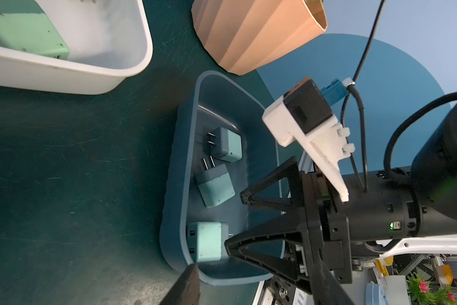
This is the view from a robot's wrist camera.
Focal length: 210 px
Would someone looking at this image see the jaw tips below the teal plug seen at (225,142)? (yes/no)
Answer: Yes.
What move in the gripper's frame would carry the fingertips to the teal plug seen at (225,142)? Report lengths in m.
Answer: 0.046 m left, 0.058 m down and 0.215 m forward.
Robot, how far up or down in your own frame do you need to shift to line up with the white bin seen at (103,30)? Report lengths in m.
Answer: 0.082 m up.
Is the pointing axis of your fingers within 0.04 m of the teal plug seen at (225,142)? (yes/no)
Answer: No.
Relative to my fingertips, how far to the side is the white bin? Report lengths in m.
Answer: 0.173 m left.
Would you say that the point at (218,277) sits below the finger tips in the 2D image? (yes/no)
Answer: Yes.
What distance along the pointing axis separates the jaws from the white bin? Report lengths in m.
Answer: 0.203 m.
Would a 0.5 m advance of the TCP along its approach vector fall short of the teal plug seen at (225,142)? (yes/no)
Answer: No.
